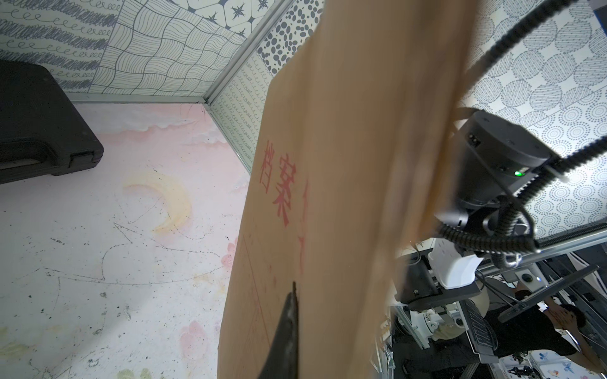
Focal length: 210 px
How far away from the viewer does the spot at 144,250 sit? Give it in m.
Estimated at 0.435 metres.
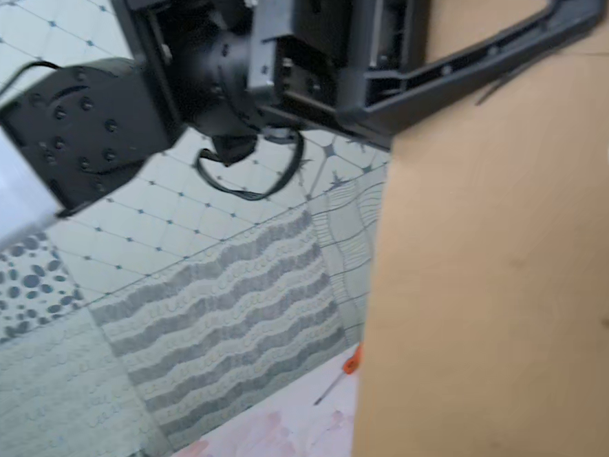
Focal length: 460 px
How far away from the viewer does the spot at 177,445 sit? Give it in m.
Estimated at 0.766 metres.
